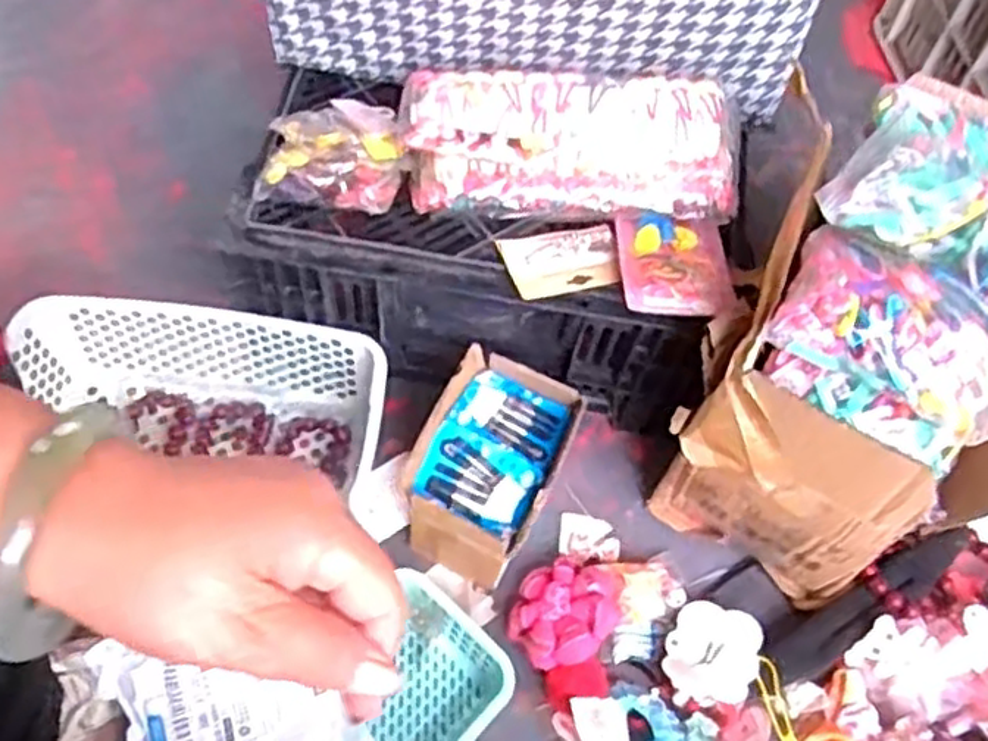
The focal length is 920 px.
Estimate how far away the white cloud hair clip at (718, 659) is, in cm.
68.4
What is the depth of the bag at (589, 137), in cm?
65.4
